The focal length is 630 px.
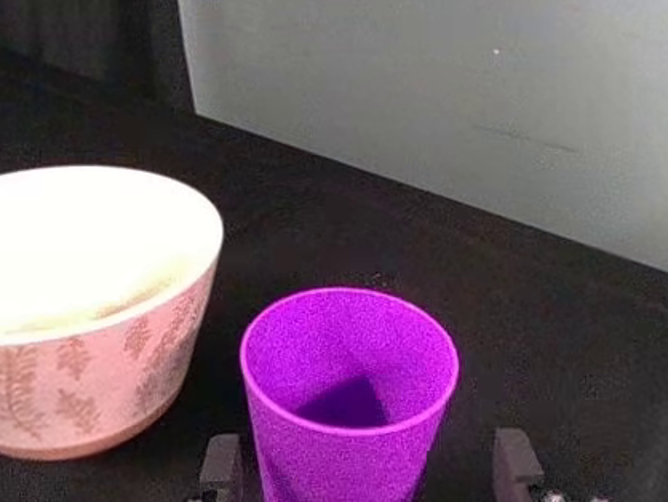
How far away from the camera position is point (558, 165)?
708 mm

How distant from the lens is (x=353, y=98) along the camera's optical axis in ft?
2.706

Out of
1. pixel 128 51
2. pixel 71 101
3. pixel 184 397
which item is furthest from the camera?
pixel 128 51

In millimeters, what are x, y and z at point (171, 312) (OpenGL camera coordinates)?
(-57, -21, -220)

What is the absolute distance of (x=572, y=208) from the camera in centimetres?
72.1

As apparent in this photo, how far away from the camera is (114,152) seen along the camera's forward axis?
50.3 centimetres

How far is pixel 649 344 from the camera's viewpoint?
13.25 inches

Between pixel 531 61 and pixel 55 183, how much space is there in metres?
0.546

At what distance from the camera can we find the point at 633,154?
2.160ft

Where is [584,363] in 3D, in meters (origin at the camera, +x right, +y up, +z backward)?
(0.126, -0.057, -0.322)

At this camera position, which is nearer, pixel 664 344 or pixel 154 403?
pixel 154 403

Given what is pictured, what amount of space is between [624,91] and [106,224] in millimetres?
548

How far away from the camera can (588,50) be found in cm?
63.8

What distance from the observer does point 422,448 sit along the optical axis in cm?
17.9

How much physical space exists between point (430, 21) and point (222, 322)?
1.703 feet

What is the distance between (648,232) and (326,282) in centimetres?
47.1

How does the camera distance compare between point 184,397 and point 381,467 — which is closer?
point 381,467

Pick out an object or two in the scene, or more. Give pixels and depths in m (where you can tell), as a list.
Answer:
- cup (350, 429)
- pale bowl (37, 301): 0.302 m
